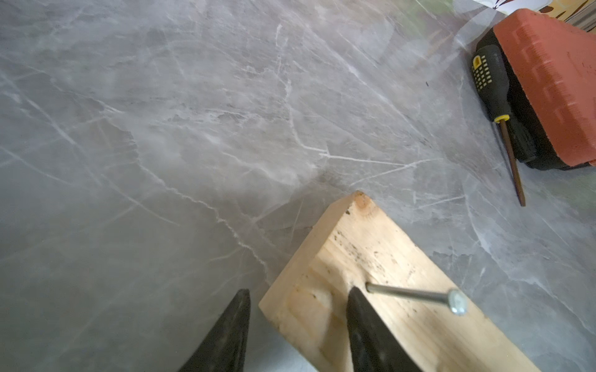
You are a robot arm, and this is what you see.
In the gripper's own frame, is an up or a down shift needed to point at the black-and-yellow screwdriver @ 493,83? Up.
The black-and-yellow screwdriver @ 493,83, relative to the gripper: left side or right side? Right.
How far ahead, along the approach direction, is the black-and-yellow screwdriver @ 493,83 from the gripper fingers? 8.5 inches forward.
